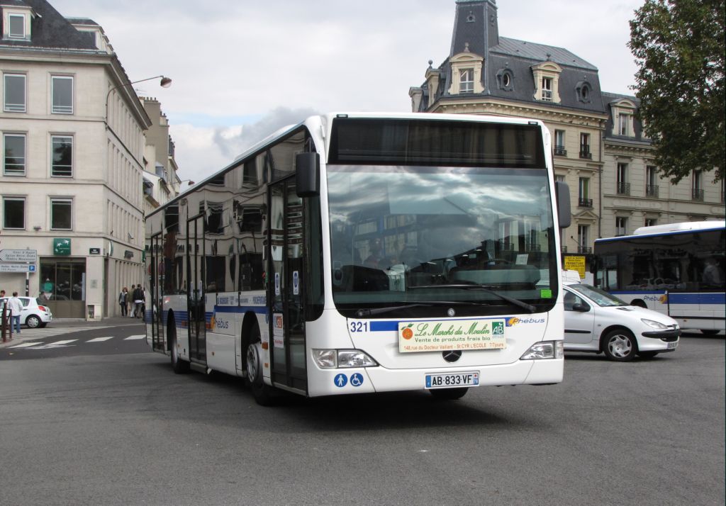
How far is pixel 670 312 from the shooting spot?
5.93 m

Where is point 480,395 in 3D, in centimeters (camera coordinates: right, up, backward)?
(156, -188, -1141)

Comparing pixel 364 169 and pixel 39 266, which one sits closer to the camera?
pixel 364 169

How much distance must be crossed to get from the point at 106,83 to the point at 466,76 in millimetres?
24865

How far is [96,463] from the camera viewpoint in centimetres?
694

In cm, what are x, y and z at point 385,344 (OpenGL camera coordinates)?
(21, -84, -791)

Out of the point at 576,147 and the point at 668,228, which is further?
the point at 576,147

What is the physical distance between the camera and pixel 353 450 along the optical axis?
7.29 meters

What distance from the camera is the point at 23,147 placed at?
50.3 metres

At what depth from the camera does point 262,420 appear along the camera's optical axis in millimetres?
9188

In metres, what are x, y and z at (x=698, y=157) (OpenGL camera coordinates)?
(1.34, 0.38, -3.42)

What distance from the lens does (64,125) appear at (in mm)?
50844

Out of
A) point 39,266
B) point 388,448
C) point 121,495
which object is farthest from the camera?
point 39,266

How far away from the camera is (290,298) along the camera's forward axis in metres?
8.70

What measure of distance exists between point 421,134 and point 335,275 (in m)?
1.66

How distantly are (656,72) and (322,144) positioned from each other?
80.1 ft

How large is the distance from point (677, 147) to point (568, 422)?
6.94 metres

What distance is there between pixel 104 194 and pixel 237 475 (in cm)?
4806

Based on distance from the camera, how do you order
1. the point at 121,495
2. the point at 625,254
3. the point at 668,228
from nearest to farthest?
the point at 668,228 → the point at 121,495 → the point at 625,254

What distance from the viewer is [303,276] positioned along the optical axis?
8281 mm

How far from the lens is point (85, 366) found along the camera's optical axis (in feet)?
58.2

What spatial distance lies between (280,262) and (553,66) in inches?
2280

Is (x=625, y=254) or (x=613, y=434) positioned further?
(x=625, y=254)
